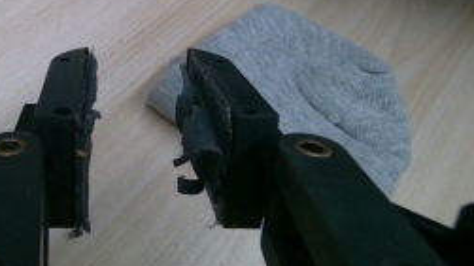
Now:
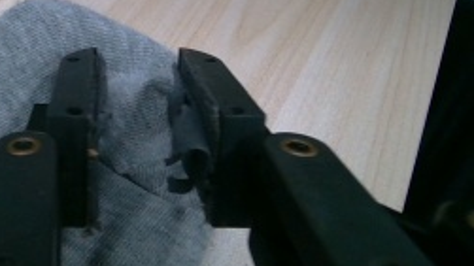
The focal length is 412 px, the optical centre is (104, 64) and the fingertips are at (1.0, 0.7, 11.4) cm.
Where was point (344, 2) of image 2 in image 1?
out of view
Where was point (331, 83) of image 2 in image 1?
[467, 102]
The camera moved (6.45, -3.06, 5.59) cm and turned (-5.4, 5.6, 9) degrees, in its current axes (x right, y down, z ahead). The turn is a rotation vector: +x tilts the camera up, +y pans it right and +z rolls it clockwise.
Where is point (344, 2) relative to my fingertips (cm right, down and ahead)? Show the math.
Match in image 1: out of view, so can't triangulate
Depth by eye: about 15.6 cm
Right of the camera = (x - centre x) * depth / focal length = (344 - 104) * 15.6 / 412 = 9.1 cm
Down from the camera = (y - centre y) * depth / focal length = (2 - 64) * 15.6 / 412 = -2.3 cm
Offset = (right, down, depth) - fingertips = (9.1, -2.3, 15.6) - (1.0, 0.7, 11.4) = (8.1, -3.0, 4.2) cm
Between the fingers? no
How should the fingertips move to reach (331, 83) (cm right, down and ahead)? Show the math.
Match in image 1: (467, 102)
Lens distortion: small
Without the rotation = (467, 102) rotated by (5.4, -5.6, -9) degrees = (400, 12)
Disparity in y = 12 - 83 = -71 px
Pixels from centre = 12 - 64 = -52 px
Depth = (focal length * move down - pixels from centre * move ahead) / disparity = (412 * (-3.06) - (-52) * 5.59) / (-71) = (-1260.72 - (-290.68)) / (-71) = -970.04 / (-71) = 13.7 cm
Right of the camera = (x - centre x) * depth / focal length = (331 - 104) * 13.7 / 412 = 7.5 cm
Down from the camera = (y - centre y) * depth / focal length = (83 - 64) * 13.7 / 412 = 0.6 cm
Offset = (right, down, depth) - fingertips = (7.5, 0.6, 13.7) - (1.0, 0.7, 11.4) = (6.5, -0.1, 2.3) cm
Between the fingers? no
